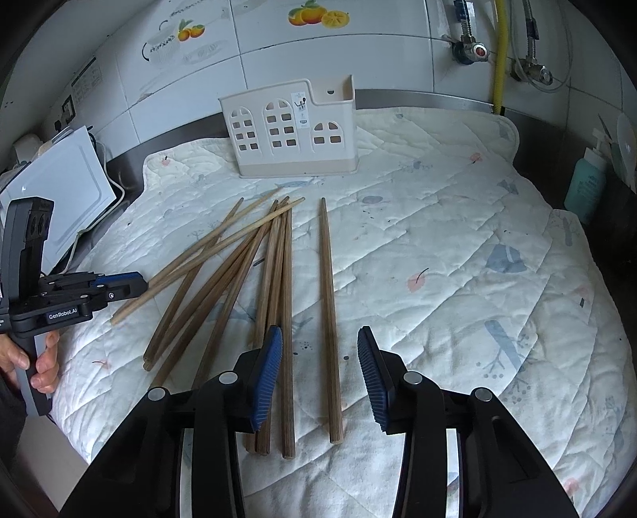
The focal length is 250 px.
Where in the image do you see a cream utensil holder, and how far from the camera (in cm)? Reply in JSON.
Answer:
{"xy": [291, 132], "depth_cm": 29.3}

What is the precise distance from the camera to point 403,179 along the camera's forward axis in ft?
0.975

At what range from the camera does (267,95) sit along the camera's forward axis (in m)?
0.257

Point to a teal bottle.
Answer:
(585, 187)

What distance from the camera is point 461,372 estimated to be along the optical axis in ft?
0.396

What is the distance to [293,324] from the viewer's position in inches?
6.50

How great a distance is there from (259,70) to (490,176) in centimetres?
42.6

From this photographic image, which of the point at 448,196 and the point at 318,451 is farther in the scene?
the point at 448,196

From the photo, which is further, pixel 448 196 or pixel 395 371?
pixel 448 196

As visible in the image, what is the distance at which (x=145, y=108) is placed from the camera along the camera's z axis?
0.365m

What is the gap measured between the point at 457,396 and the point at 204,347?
161mm

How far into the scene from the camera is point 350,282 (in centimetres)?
18.5

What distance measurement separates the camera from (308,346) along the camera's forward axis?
0.151 metres

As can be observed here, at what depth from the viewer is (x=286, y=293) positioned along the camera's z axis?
178 mm

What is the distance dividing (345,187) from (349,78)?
0.539 ft

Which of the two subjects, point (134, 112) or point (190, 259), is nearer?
point (190, 259)

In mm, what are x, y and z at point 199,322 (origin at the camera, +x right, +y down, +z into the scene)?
(-93, 41, 174)

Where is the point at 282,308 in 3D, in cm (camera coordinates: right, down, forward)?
(-2.5, 2.6, 17.0)

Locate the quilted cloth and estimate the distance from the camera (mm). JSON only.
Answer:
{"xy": [438, 239], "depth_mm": 205}

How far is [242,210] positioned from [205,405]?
0.260m

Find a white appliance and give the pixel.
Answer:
(68, 187)

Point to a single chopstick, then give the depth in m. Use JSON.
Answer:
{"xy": [327, 279], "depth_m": 0.184}
